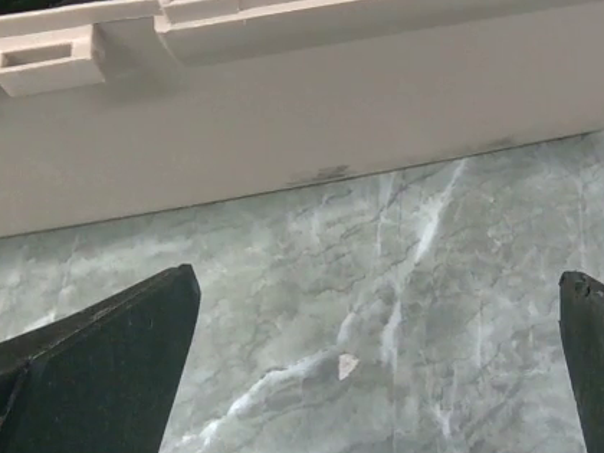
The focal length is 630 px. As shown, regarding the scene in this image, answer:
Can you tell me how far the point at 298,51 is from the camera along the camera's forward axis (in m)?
0.158

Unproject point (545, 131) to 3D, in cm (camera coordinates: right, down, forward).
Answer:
(9.3, -3.6, 22.7)

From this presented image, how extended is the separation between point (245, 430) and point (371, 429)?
0.040 meters

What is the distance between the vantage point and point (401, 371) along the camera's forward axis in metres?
0.208

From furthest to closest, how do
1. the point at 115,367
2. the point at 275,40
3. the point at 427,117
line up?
the point at 427,117 > the point at 275,40 > the point at 115,367

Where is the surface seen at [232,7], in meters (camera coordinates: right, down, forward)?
(-0.015, -0.049, 0.142)

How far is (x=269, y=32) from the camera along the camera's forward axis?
0.149m

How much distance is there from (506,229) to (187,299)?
0.127 metres

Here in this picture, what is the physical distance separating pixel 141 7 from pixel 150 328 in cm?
6.9

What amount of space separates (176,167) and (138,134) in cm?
2.5

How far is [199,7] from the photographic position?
141 mm

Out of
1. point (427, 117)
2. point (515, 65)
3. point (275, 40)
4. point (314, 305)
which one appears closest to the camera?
point (275, 40)

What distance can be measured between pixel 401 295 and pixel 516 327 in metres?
0.041

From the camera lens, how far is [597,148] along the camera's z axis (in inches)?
9.26

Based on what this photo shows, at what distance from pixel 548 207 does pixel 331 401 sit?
107 mm

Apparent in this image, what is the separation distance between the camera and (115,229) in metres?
0.246

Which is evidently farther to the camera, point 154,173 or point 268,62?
point 154,173

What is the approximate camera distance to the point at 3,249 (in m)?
0.248

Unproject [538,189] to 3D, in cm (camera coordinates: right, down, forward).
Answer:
(9.2, -1.4, 23.1)

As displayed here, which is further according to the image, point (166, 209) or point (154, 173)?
point (166, 209)

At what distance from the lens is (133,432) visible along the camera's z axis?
124 mm

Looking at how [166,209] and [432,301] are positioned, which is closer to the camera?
[432,301]

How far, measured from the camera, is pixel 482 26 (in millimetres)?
160
